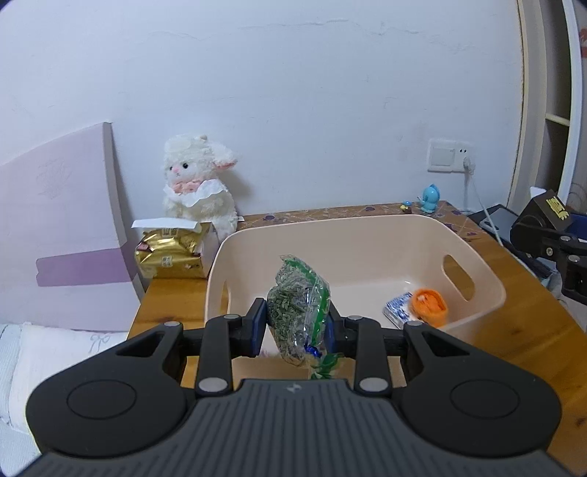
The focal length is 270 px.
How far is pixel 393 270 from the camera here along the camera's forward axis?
41.1cm

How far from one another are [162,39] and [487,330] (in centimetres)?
81.8

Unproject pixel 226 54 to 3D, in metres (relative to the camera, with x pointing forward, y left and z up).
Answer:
(0.479, 0.144, 0.393)

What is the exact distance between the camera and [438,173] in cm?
68.1

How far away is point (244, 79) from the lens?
51.4 cm

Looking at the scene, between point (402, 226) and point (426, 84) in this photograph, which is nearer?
point (402, 226)

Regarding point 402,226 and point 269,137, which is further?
point 269,137

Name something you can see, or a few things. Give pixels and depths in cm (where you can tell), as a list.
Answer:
- gold foil packet (171, 255): 44.4 cm
- lilac board (66, 228): 51.4 cm
- socket plate (449, 156): 65.3 cm
- beige storage bin (473, 264): 27.8 cm
- wooden table (528, 330)
- white plush lamb (198, 184): 50.5 cm

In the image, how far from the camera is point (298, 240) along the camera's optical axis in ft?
1.222

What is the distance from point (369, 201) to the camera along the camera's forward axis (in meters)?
0.697

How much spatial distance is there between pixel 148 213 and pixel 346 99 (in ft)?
1.837

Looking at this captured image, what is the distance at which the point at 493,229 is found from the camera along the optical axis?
1.908ft

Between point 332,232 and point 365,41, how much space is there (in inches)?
18.55

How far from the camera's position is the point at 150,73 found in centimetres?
46.7

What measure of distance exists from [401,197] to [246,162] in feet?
1.375

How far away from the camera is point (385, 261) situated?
40.4 centimetres

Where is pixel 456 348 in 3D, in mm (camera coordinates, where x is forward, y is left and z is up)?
(74, -54, -36)

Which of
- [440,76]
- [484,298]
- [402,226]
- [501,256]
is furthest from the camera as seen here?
[440,76]
